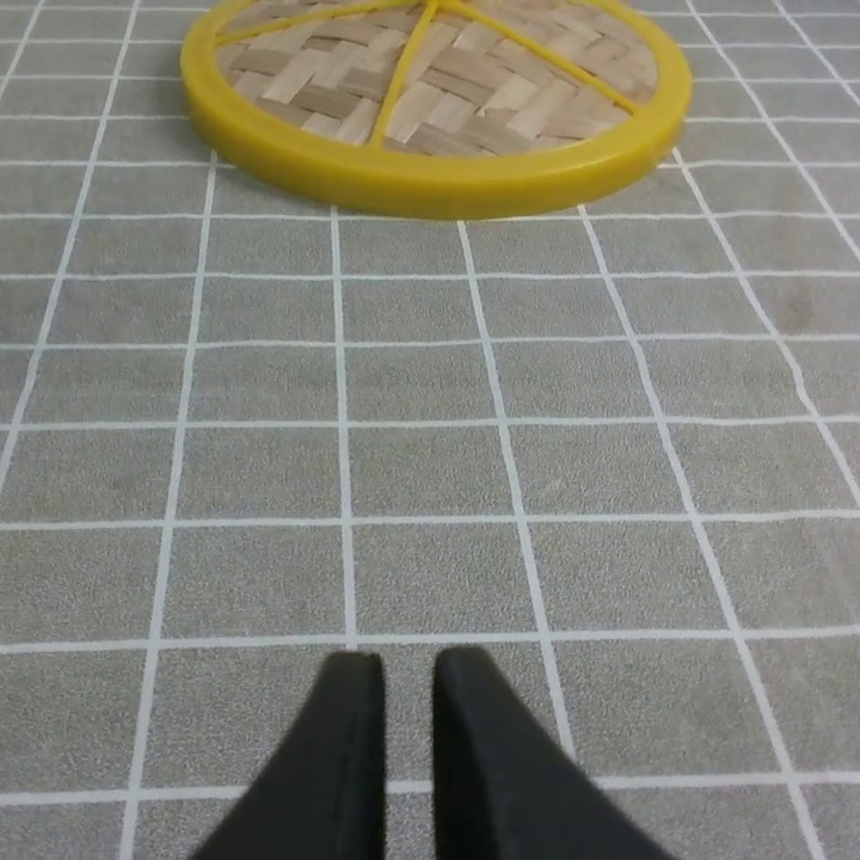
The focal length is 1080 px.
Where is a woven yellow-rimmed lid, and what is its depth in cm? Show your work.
Position in the image: (441, 109)
Opposite edges: (190, 109), (685, 109)
Size in the image = 685 - 190 = 495 px
Real size ~ 20.8 cm
Distance from the camera = focal length * real size / size in the image = 1080 * 20.8 / 495 = 45.4 cm
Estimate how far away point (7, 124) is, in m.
0.467
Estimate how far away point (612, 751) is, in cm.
24.9
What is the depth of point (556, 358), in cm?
35.6
